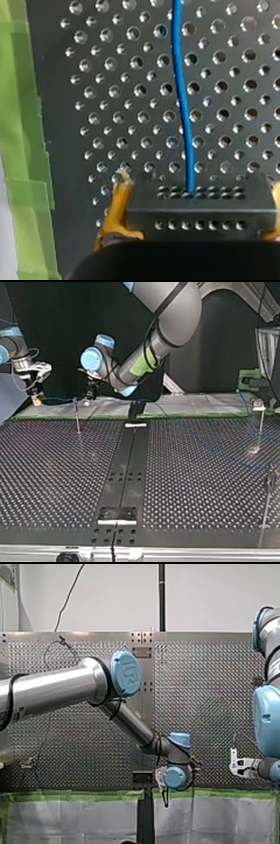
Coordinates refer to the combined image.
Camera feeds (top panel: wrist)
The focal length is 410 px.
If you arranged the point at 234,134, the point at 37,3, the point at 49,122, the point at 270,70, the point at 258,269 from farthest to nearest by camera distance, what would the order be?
the point at 49,122 → the point at 37,3 → the point at 234,134 → the point at 270,70 → the point at 258,269

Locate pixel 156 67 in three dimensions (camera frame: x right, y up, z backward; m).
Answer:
(0.012, 0.051, -0.292)

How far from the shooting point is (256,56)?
0.874 ft

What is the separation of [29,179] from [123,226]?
259 mm

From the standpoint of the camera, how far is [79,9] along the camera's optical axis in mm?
300

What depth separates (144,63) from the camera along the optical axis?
0.294 meters

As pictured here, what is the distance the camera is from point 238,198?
114mm

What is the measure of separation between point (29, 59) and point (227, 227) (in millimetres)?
253

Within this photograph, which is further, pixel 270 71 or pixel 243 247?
pixel 270 71

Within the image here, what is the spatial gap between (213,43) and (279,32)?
43mm

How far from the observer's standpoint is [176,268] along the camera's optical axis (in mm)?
80

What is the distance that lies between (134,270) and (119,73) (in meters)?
0.234

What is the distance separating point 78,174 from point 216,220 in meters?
0.243

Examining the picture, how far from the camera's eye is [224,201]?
0.112 metres

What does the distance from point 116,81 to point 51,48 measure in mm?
55

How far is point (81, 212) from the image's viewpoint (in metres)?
0.353

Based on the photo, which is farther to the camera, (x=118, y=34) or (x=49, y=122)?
(x=49, y=122)

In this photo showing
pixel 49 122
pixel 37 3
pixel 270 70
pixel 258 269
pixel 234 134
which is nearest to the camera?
pixel 258 269

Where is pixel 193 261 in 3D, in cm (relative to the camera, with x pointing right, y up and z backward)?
(1.0, -2.4, -8.1)

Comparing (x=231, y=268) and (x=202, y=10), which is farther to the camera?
(x=202, y=10)

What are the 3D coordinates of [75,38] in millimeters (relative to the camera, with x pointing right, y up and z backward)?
(-46, 73, -306)

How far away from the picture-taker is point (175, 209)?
0.110 meters

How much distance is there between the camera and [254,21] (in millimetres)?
260
